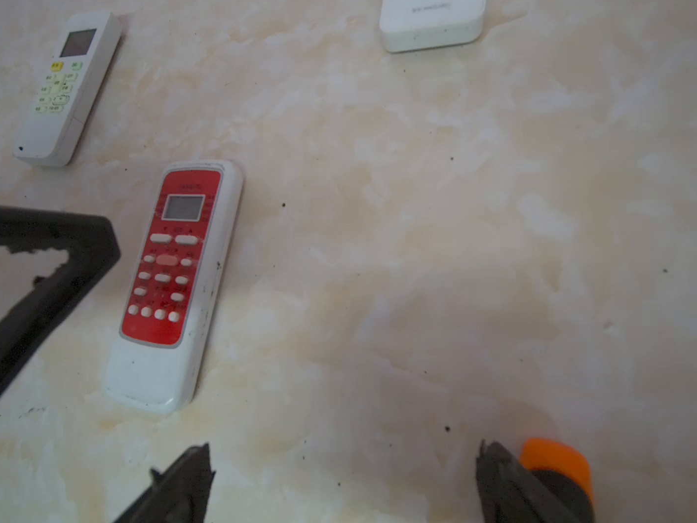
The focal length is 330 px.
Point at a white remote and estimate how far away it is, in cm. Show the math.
Location: (70, 82)
Endpoints: (36, 164), (99, 11)
Apparent size = sqrt((99 - 36)^2 + (164 - 11)^2) = 165 px
Actual size ≈ 13.3 cm
Depth = focal length * actual size / apparent size = 330 * 13.3 / 165 = 26.6 cm
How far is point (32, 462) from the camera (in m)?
0.201
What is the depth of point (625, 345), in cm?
12.7
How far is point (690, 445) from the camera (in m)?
0.114
